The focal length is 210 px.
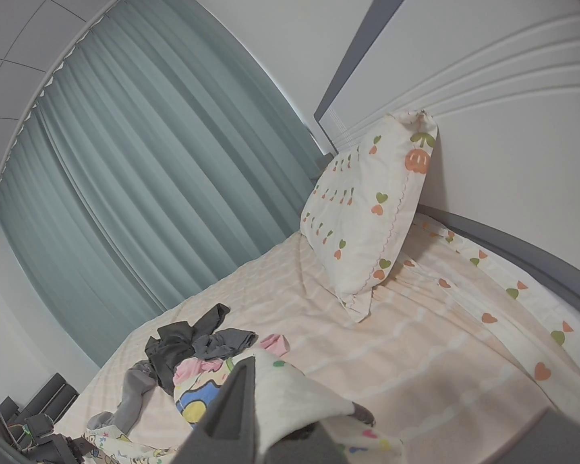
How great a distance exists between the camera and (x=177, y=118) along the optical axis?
117.1 cm

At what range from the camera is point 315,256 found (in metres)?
0.698

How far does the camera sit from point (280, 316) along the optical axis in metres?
0.508

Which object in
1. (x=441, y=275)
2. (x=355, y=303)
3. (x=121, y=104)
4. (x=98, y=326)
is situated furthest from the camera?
(x=98, y=326)

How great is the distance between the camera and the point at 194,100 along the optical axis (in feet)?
3.856

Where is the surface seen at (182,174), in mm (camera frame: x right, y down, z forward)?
(-708, -402, 1259)

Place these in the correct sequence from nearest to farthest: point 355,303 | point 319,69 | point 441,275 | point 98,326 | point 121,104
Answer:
point 441,275 < point 355,303 < point 319,69 < point 121,104 < point 98,326

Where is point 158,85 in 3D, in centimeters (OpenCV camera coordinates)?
(-85.4, -104.6, 109.6)

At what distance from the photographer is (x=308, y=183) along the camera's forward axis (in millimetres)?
1432

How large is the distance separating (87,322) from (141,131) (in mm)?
2033

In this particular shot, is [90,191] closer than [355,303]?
No

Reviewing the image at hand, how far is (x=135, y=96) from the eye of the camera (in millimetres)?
1085

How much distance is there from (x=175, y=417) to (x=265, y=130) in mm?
1472

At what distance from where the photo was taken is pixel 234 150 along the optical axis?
4.241 ft

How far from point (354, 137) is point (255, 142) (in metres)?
0.796

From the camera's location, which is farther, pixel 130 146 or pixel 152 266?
pixel 152 266

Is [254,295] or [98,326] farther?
[98,326]

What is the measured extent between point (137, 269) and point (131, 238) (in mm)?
261

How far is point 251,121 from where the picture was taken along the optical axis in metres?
1.272

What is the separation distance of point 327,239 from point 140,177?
1387 millimetres

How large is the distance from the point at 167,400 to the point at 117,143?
1.644m

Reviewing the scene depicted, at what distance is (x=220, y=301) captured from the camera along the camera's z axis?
837 mm

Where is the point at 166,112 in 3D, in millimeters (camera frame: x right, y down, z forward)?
(-798, -836, 1149)
